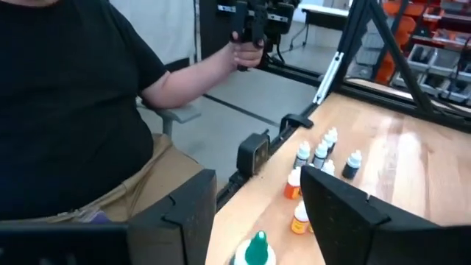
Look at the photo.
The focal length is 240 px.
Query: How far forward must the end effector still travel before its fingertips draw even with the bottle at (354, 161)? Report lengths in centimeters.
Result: approx. 22.4 centimeters
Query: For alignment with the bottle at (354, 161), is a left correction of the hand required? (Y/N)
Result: N
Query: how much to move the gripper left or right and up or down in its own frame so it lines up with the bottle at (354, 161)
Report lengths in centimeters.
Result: 16.5 centimeters to the right / 10.7 centimeters down
